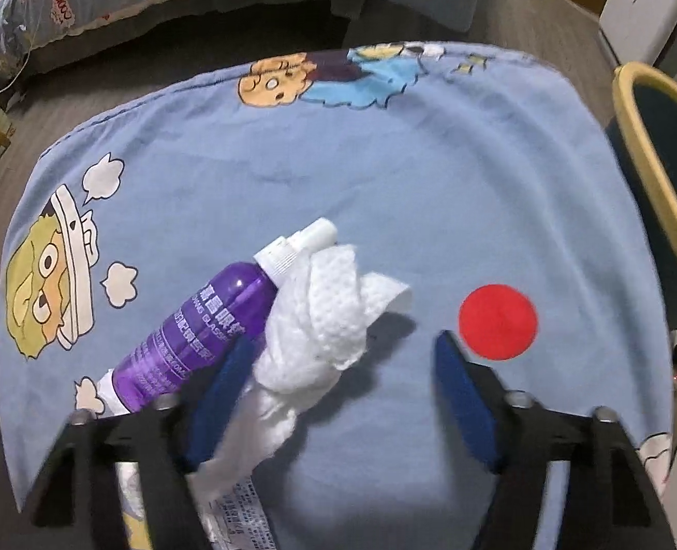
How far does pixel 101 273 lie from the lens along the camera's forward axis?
6.44 inches

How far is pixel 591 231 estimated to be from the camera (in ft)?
0.432

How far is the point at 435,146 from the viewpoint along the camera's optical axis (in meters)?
0.159

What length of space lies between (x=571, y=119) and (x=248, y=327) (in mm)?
231

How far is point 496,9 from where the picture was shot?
55.5 cm

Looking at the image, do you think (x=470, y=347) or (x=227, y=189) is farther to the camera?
(x=227, y=189)

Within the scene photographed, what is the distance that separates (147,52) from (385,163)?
2.934ft

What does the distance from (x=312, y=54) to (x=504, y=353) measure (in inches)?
8.77

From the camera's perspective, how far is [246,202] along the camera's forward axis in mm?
165

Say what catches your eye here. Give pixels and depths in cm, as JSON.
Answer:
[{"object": "blue cartoon cloth", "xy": [451, 169], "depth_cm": 15.5}, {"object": "small printed packet", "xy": [244, 516], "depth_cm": 11.3}, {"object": "crumpled white tissue", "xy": [319, 329], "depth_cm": 11.0}, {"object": "red round cap", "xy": [498, 315], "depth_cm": 13.4}, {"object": "purple spray bottle", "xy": [197, 329], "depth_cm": 11.7}]

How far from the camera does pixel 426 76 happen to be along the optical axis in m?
0.167

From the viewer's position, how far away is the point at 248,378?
10.9cm

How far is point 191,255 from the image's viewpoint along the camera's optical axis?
0.160 meters

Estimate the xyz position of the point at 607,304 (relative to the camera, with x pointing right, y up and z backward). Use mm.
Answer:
(140, -18, -122)

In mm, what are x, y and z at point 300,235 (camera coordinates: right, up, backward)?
(-16, 17, -137)

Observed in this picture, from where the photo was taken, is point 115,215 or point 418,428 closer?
point 418,428

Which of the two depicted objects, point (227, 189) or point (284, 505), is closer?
point (284, 505)

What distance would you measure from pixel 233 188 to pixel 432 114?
0.402ft
